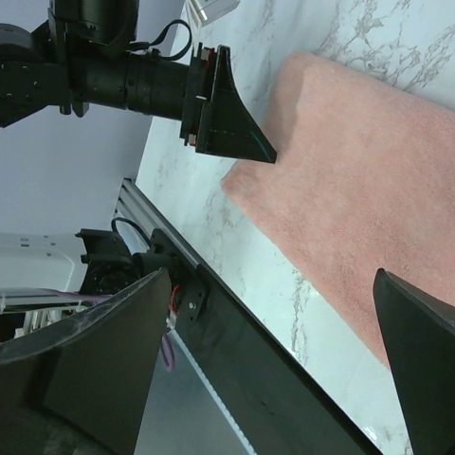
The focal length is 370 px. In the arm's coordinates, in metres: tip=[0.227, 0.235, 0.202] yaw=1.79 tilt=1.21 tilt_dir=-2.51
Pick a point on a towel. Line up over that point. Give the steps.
Towel: at (387, 180)
Going straight down, the gripper lands at: (444, 283)
Error right in the image ≈ -0.038 m
Error up in the image ≈ 0.083 m
Image right, in the arm's axes = (cos(yaw), sin(yaw)) = (cos(1.79), sin(1.79)) = (-0.217, 0.976)
Image up, in the arm's axes = (-sin(yaw), cos(yaw)) = (-0.976, -0.217)
Move = error right · image right + error up · image up = -0.038 · (-0.217, 0.976) + 0.083 · (-0.976, -0.217) = (-0.073, -0.055) m
Target = tip + move = (0.227, 0.235) + (-0.073, -0.055) = (0.154, 0.180) m
Length of the move = √((-0.073)² + (-0.055)²) = 0.091 m
Lined up already (within 0.02 m)? 0.091 ≥ 0.02, so no
